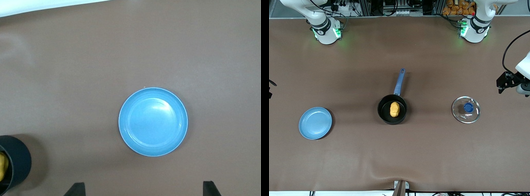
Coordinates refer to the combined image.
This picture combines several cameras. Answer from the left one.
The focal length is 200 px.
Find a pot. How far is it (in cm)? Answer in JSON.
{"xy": [14, 163], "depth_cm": 53.4}
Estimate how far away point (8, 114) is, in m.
0.60
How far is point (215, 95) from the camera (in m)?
0.58
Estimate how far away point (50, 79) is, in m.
0.59
